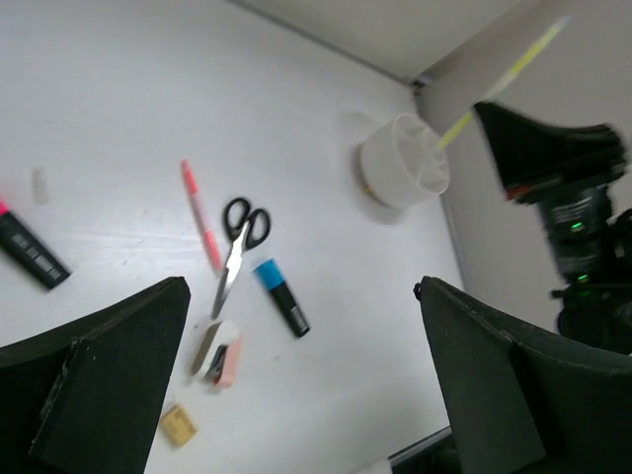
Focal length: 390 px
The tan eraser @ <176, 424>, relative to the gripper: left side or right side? left
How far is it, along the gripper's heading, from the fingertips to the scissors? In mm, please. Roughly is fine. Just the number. 228
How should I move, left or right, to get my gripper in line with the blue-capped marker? left
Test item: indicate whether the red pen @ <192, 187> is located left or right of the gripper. left
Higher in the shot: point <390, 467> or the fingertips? the fingertips
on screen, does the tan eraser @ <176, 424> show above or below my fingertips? below
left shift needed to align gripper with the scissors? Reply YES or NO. YES
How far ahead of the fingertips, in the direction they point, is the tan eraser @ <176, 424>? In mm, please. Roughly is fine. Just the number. 14
